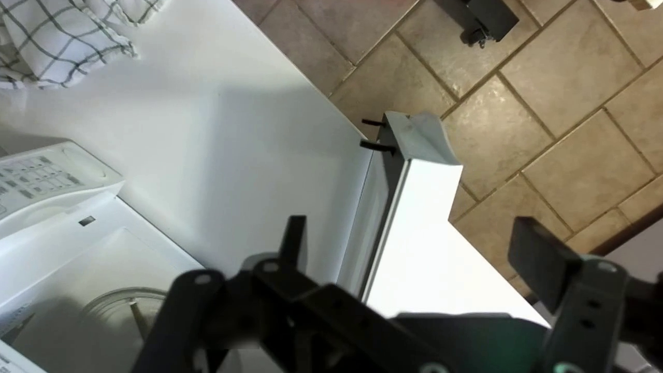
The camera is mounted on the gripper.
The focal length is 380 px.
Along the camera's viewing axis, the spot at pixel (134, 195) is 23.2 inches out.
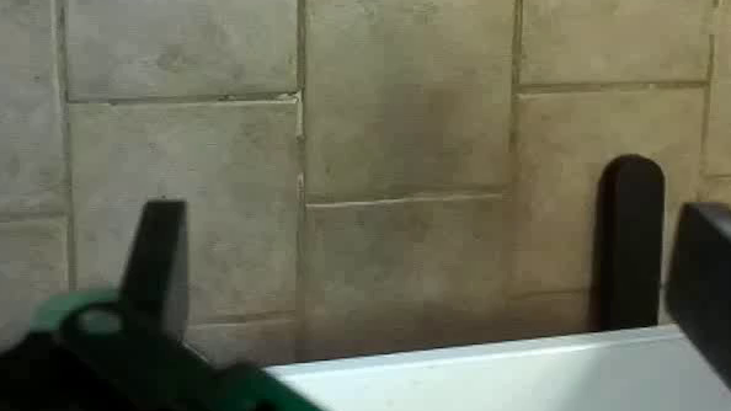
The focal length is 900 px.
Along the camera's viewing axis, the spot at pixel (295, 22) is 46.5 inches out.
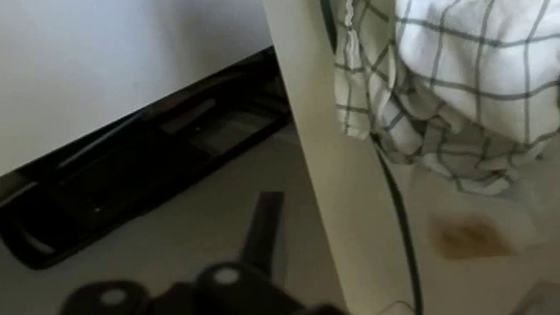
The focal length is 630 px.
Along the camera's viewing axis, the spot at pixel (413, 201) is 24.2 inches out.
